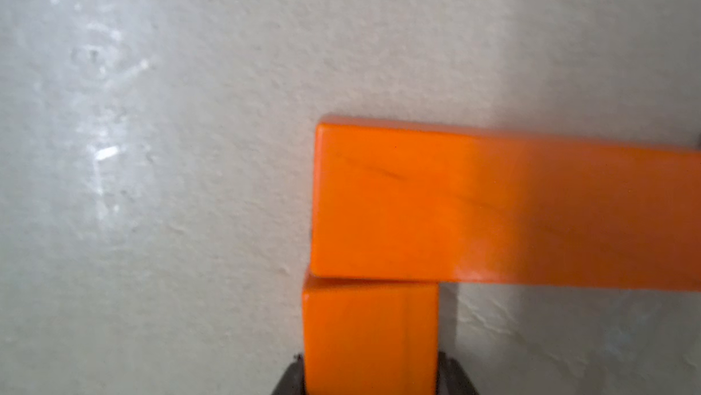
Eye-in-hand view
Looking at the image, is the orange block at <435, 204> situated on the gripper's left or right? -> From the hand's current position, the orange block at <435, 204> is to the right.
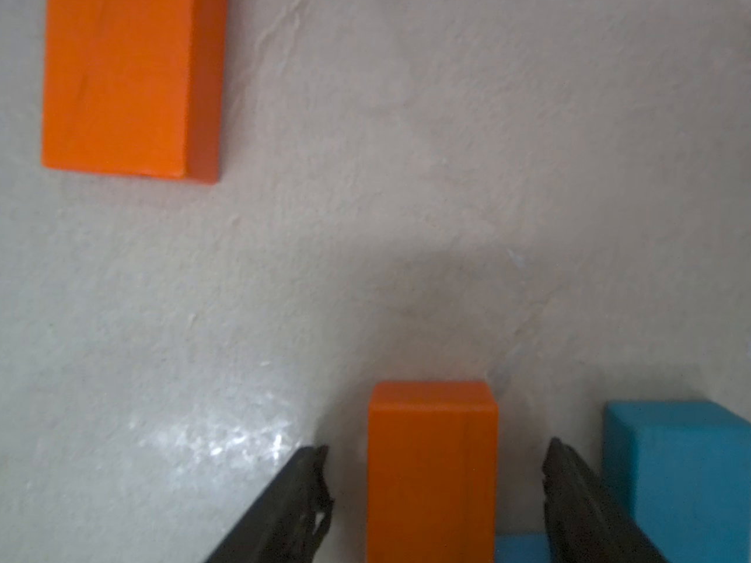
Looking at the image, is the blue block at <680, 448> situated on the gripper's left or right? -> From the hand's current position, the blue block at <680, 448> is to the right.
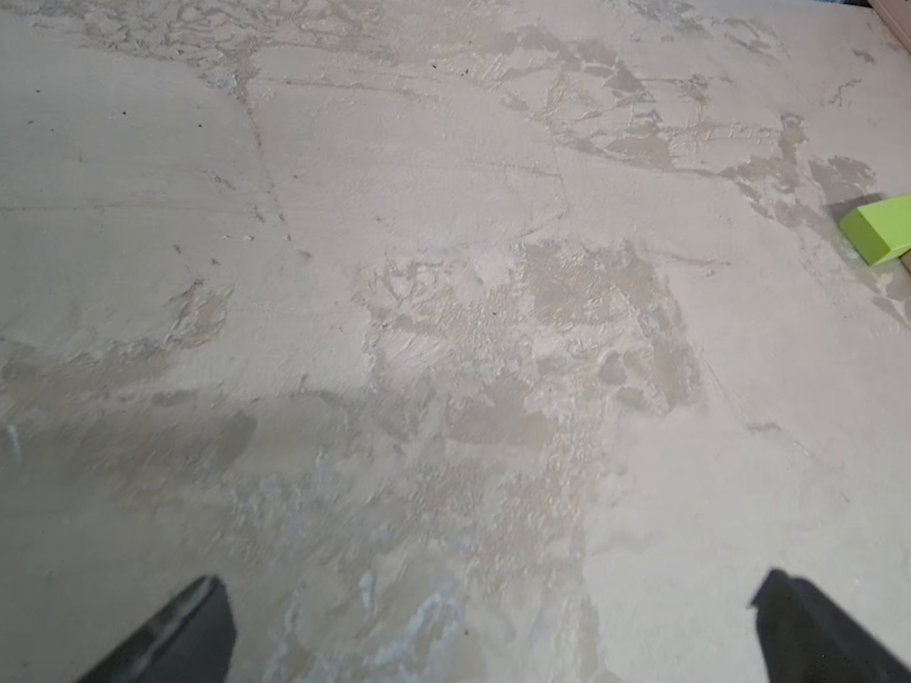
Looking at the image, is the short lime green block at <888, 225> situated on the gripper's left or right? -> From the hand's current position, the short lime green block at <888, 225> is to the right.
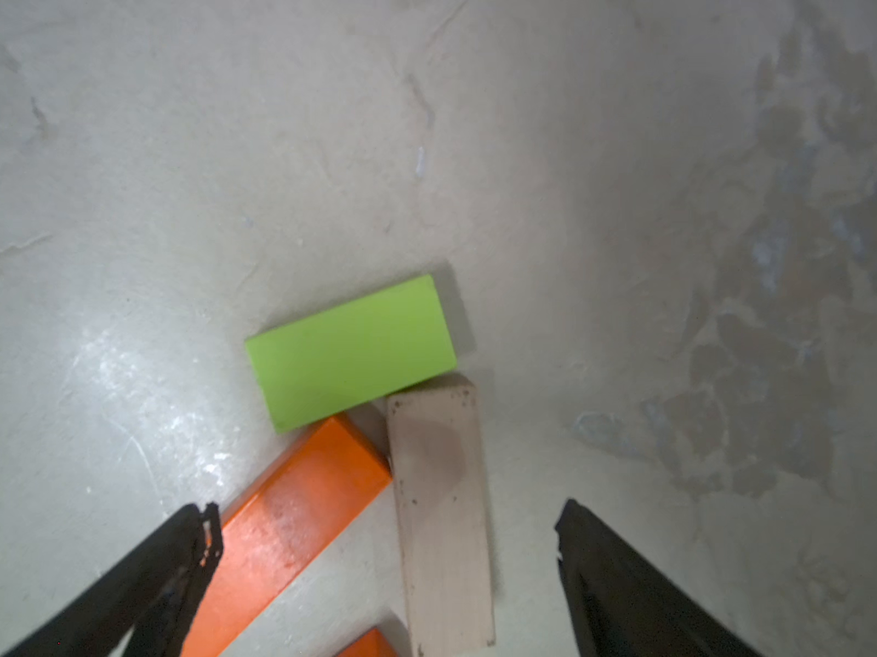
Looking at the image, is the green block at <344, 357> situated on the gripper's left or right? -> From the hand's current position, the green block at <344, 357> is to the left.
